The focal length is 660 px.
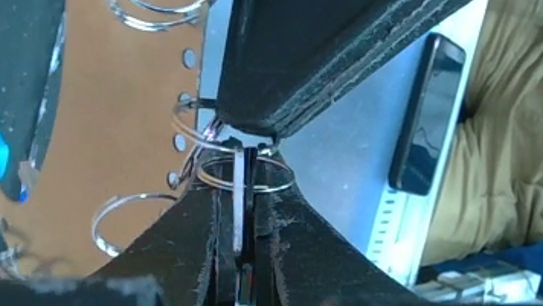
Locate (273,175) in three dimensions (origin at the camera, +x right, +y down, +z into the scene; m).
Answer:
(0.000, 0.004, 0.123)

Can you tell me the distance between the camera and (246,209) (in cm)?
10.6

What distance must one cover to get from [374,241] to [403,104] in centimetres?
14.4

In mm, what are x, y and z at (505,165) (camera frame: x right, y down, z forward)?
(350, 16, 1006)

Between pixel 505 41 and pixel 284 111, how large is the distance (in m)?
0.916

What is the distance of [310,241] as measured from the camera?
94 millimetres

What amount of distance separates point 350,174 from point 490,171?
1.475 feet

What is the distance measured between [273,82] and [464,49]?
636mm

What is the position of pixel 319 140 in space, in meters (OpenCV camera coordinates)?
(0.041, -0.012, 0.576)

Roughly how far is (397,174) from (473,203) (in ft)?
1.158

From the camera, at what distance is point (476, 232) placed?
995 millimetres

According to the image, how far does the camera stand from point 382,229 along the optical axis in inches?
27.50

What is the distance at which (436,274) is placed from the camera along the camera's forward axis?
0.923 m

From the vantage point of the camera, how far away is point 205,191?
0.113 meters

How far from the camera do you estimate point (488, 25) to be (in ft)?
3.140

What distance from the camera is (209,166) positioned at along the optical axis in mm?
127

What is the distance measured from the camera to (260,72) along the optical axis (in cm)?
13.5
